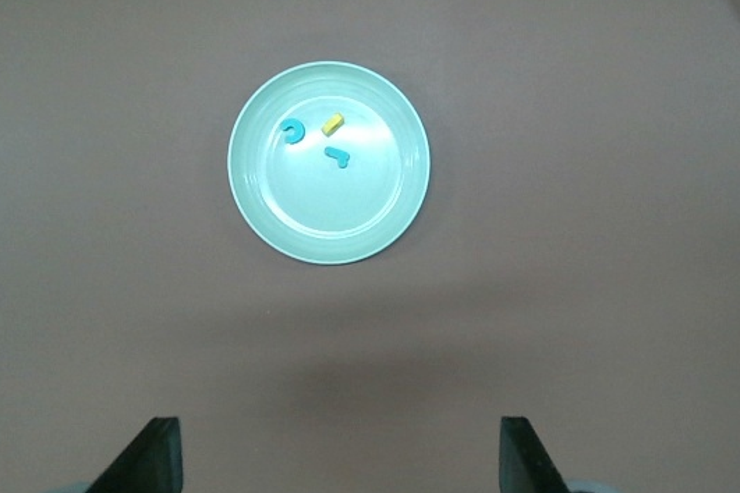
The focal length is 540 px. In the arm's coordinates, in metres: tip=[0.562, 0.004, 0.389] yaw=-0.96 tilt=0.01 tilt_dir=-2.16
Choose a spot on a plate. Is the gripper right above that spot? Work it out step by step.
Plate: at (330, 198)
Going straight down, the gripper lands at: (365, 250)
Offset right in the picture ≈ -0.033 m
Offset up in the picture ≈ 0.052 m
Picture right, in the arm's axes = (cos(yaw), sin(yaw)) = (cos(-0.96), sin(-0.96)) = (0.574, -0.819)
Picture up, in the arm's axes = (-sin(yaw), cos(yaw)) = (0.819, 0.574)
Move = offset right * picture right + offset up * picture up = -0.033 * (0.574, -0.819) + 0.052 * (0.819, 0.574) = (0.024, 0.057) m
Goal = tip + move = (0.562, 0.004) + (0.024, 0.057) = (0.586, 0.061) m
Distance to move = sqrt(0.024^2 + 0.057^2) = 0.062 m
Lined up (within 0.02 m)? 0.062 >= 0.02, so no
